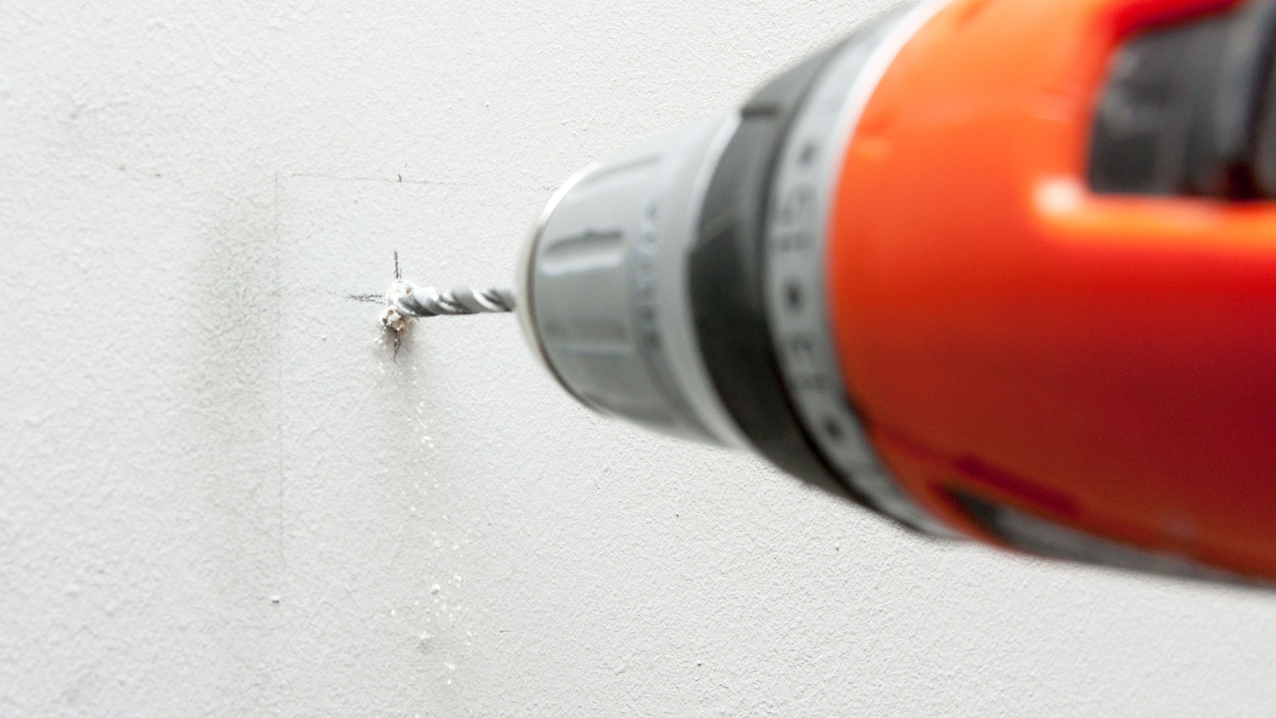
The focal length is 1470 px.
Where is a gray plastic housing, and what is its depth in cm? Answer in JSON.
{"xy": [628, 286], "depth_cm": 21.7}
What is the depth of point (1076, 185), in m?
0.175
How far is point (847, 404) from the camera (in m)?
0.194
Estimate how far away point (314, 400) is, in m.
0.323
